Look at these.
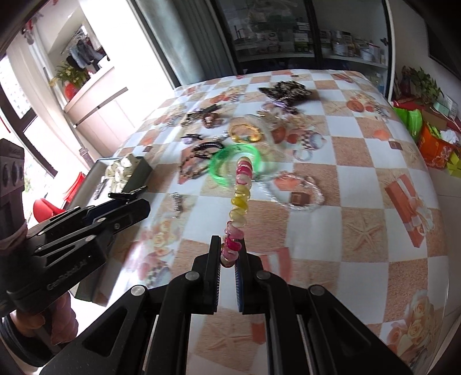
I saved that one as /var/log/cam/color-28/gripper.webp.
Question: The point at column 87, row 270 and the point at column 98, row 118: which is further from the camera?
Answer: the point at column 98, row 118

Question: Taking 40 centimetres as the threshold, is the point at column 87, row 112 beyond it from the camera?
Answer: yes

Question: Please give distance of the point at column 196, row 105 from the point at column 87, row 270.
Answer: 49.2 centimetres

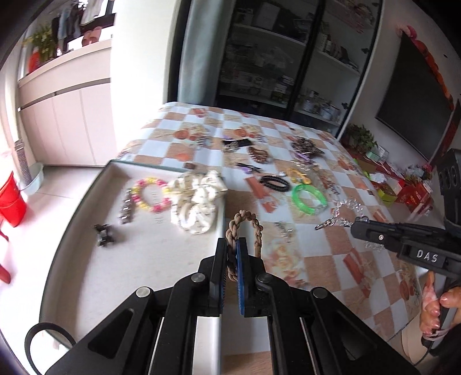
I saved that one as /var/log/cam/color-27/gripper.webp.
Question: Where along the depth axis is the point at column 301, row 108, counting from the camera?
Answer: 100.7 centimetres

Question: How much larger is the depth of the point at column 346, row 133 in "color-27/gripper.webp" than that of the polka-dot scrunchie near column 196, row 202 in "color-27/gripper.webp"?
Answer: 108.1 centimetres

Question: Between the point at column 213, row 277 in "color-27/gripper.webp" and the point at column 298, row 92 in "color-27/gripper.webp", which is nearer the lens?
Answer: the point at column 213, row 277 in "color-27/gripper.webp"

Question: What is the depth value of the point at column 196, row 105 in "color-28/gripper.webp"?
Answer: 45.8 centimetres

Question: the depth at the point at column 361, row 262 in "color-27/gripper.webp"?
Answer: 26.1 centimetres

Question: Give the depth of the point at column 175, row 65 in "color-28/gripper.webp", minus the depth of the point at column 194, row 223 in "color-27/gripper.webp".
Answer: 30.7 centimetres

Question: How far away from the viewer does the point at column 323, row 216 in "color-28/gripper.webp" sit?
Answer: 18.2 centimetres

